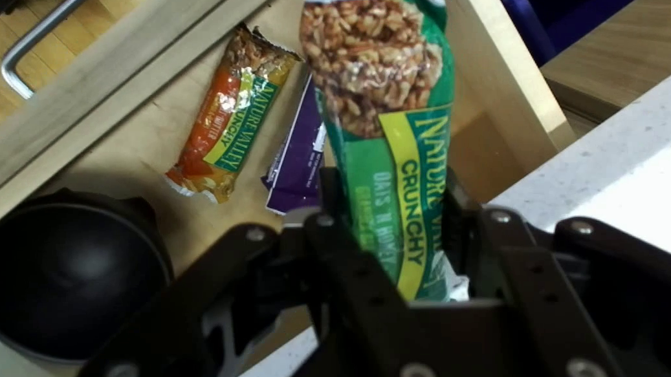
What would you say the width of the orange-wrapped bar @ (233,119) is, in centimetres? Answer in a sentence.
Side to side, the width of the orange-wrapped bar @ (233,119) is about 4.0 centimetres.
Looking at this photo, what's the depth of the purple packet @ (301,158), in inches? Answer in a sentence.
From the viewpoint of this photo, the purple packet @ (301,158) is 12.2 inches away.
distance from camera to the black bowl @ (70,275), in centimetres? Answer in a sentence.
The range from the camera to the black bowl @ (70,275) is 34.0 centimetres.
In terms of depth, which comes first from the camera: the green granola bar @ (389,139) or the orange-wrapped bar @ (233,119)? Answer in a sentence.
Looking at the green granola bar @ (389,139) and the orange-wrapped bar @ (233,119), what sits nearer the lens is the green granola bar.
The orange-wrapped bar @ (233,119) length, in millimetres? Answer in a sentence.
The actual length of the orange-wrapped bar @ (233,119) is close to 117 millimetres.
